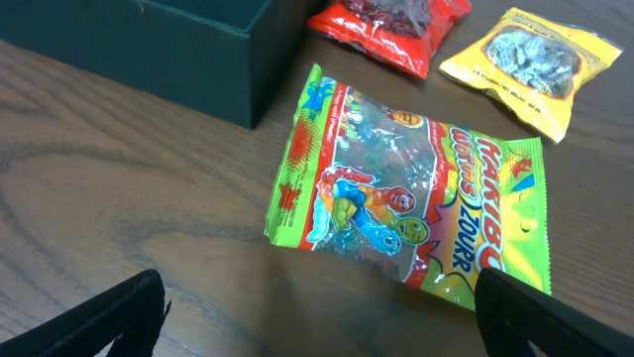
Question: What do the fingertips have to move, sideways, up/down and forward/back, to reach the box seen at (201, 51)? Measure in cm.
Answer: left 6.4; up 6.1; forward 12.1

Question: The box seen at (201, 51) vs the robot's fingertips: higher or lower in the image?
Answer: higher

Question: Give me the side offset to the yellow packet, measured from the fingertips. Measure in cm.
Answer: right 19.4

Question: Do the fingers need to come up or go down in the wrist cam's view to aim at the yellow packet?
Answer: up

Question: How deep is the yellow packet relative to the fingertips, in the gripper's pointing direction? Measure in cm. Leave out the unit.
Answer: 22.7

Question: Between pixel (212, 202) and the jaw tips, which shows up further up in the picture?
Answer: pixel (212, 202)

